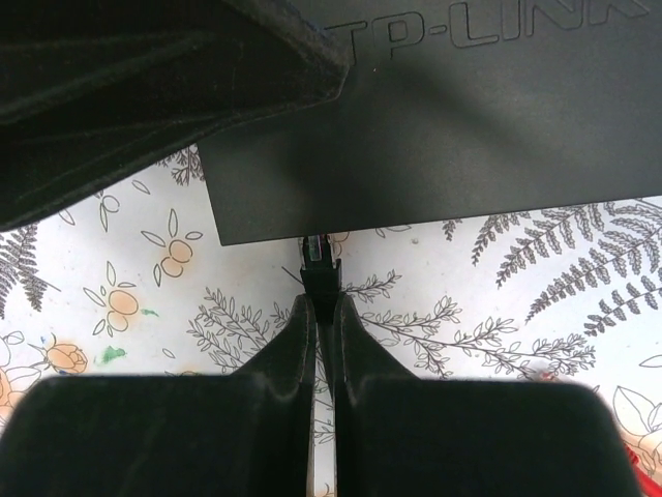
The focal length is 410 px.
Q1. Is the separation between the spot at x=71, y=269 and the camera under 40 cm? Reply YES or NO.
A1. YES

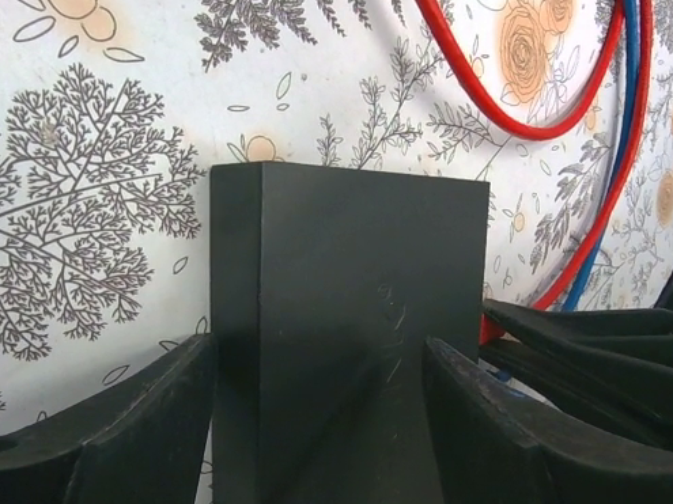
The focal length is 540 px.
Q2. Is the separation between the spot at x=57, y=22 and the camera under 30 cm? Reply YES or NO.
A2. YES

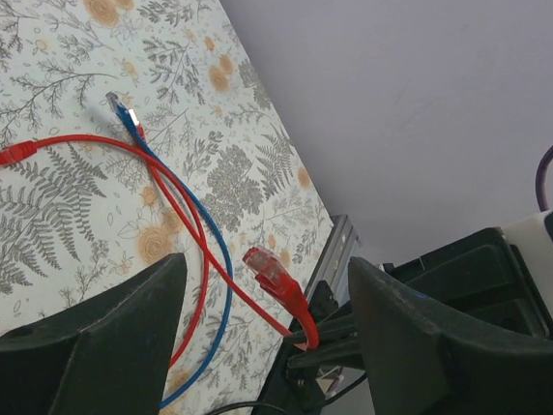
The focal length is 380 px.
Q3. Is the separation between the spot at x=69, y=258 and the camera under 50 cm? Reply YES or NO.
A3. YES

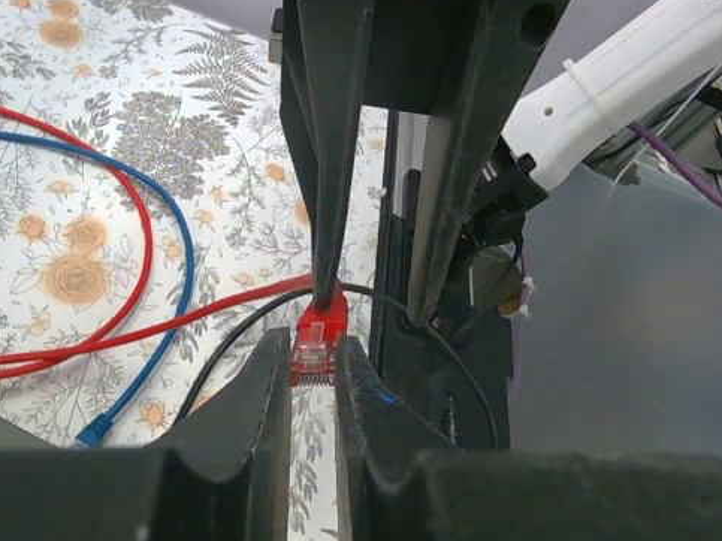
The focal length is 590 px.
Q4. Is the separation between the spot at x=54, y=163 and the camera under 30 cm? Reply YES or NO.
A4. NO

